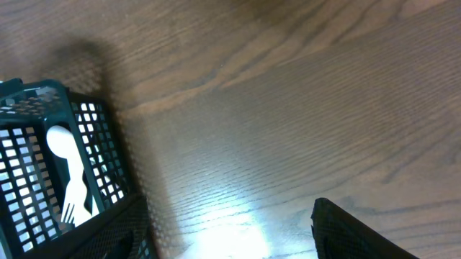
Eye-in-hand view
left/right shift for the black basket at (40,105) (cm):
left 22.6
